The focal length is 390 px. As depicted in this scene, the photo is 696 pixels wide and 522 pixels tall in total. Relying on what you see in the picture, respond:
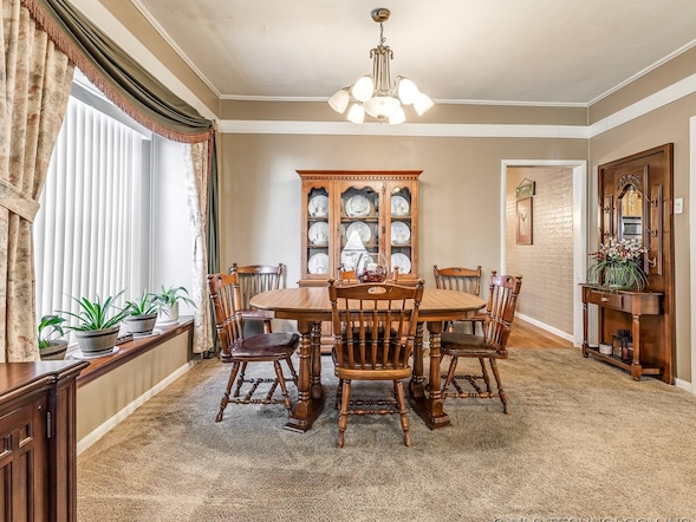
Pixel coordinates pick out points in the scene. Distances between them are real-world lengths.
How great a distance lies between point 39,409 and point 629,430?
9.51 feet

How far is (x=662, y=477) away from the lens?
1856 mm

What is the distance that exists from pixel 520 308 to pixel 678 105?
3.64 meters

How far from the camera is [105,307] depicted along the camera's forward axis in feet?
7.87

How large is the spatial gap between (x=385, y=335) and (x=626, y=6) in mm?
2688

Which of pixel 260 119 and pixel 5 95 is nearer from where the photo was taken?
pixel 5 95

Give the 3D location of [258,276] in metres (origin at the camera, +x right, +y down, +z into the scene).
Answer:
(-0.94, 0.17, 4.14)

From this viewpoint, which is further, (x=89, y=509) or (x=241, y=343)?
(x=241, y=343)

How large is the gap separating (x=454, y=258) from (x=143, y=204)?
312 centimetres

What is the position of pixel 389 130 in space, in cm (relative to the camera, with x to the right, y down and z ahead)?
(46, -143, 424)

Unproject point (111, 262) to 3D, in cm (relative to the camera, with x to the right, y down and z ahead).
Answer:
(-178, 1, 298)

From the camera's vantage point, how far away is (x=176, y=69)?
320cm

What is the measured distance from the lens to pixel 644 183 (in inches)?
134

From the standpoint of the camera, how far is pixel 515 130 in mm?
4283

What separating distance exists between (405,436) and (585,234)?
3.38 meters

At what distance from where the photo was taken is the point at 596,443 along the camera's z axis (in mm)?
2180

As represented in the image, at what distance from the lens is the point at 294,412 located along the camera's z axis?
7.87 feet

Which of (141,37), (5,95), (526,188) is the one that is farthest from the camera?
(526,188)

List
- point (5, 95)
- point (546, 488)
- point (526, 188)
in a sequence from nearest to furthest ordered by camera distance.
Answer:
point (5, 95) < point (546, 488) < point (526, 188)

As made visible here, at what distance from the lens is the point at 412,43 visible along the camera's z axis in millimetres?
3031

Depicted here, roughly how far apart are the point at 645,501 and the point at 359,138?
145 inches

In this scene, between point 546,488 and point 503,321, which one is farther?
point 503,321

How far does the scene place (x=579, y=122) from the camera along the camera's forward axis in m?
4.30
